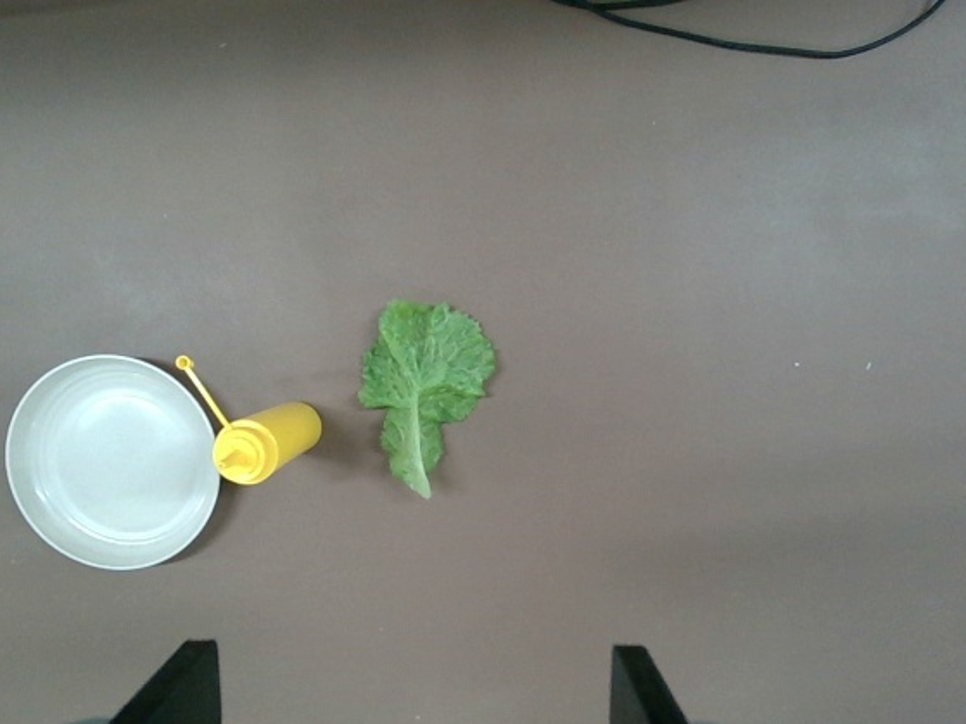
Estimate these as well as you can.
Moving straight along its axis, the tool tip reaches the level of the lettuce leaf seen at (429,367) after 436mm.
